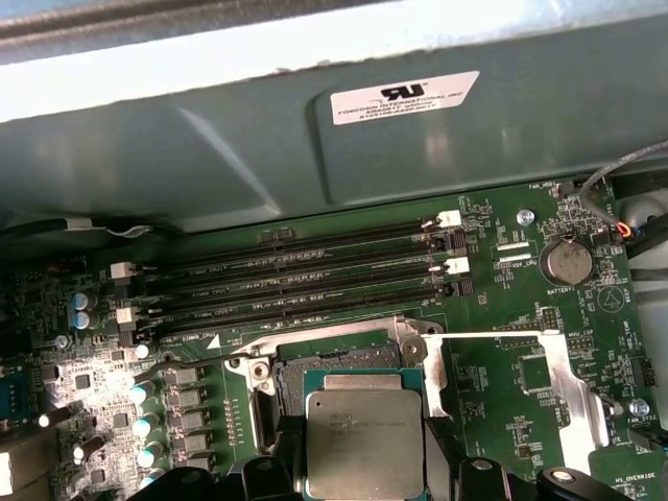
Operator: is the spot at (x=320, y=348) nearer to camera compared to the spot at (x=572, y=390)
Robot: no
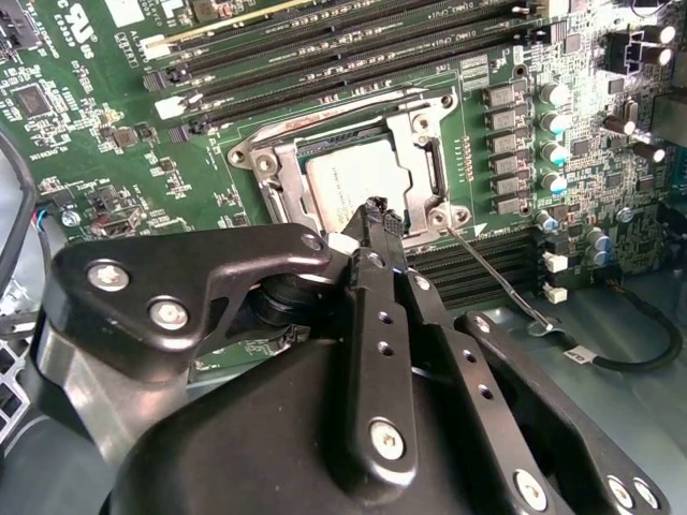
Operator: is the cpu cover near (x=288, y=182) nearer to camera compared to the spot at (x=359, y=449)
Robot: no
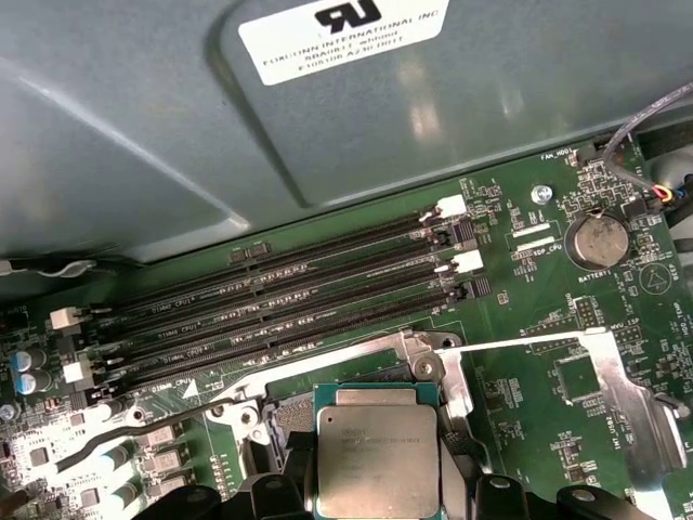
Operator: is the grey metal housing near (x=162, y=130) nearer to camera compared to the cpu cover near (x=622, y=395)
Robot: yes
